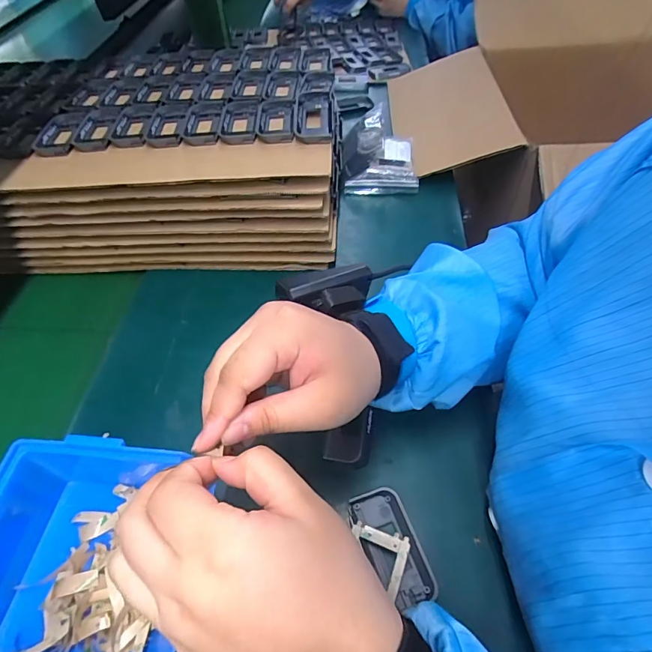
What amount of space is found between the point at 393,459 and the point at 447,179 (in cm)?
36.9

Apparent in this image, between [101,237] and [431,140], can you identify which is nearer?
[101,237]

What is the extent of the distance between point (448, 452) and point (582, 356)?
0.126 m

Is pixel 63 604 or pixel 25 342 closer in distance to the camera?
pixel 63 604

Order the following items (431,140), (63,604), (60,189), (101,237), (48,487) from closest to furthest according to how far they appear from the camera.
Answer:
(63,604), (48,487), (60,189), (101,237), (431,140)

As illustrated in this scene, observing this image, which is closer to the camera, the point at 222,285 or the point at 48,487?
the point at 48,487

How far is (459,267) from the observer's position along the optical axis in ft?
1.080

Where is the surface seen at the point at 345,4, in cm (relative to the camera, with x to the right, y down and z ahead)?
(4.5, -75.0, 97.8)

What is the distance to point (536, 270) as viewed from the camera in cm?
34.2

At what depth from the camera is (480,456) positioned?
32.0cm

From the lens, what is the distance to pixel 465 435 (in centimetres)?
33.1

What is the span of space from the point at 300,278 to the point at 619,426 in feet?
0.693

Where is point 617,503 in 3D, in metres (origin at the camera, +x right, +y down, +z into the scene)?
(0.138, 0.084, 0.197)

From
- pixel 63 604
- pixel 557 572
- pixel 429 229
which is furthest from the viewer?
pixel 429 229

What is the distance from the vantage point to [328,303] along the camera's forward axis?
289mm

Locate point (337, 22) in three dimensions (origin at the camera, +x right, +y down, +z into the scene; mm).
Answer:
(25, -650, 898)

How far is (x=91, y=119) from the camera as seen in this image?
18.18 inches

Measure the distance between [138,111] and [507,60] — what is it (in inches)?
23.01

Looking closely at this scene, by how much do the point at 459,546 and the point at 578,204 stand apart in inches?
10.13

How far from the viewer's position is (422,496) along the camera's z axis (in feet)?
1.029

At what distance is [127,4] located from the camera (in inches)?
39.05

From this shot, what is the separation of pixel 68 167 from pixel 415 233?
1.222 ft

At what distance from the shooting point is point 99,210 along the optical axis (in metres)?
0.412
